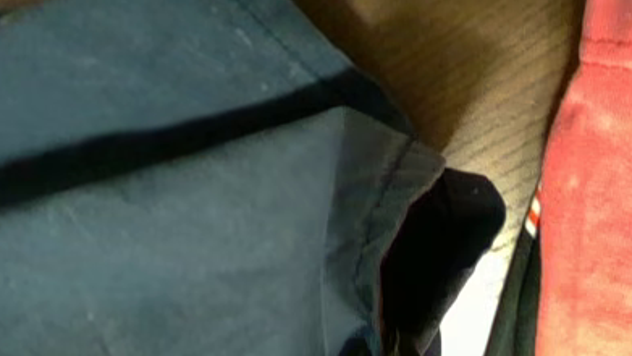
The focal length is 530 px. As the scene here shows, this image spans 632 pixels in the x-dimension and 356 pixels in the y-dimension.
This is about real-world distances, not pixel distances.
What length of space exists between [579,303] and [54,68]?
18.9 centimetres

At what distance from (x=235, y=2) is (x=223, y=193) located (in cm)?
6.2

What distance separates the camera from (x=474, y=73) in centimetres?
15.6

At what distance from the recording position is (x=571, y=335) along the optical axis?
15.0 cm

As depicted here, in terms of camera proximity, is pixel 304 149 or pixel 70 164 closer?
pixel 304 149

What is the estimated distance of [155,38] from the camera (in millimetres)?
179

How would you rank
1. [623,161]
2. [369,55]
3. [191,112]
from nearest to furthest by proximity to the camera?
[623,161], [369,55], [191,112]

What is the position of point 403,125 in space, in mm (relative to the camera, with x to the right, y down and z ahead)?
(28, -17, 165)

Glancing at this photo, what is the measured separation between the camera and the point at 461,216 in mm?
153

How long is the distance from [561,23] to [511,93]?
0.079 ft

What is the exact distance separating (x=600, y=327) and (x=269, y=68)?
0.129 m

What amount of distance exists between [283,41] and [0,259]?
0.142 meters

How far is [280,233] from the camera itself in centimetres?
18.1

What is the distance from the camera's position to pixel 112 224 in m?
0.197

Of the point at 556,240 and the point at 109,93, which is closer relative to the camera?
the point at 556,240

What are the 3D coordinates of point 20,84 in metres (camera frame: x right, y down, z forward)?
(-0.104, -0.033, 0.198)

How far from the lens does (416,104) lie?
0.164 meters

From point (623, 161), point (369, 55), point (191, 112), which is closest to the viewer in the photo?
point (623, 161)

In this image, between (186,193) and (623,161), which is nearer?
(623,161)

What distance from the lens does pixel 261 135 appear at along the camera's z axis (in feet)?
0.577

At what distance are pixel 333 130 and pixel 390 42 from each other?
0.032 metres

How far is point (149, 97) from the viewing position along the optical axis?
0.186 m

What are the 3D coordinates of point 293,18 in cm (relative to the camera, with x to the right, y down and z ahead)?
(-0.6, -4.9, 16.4)
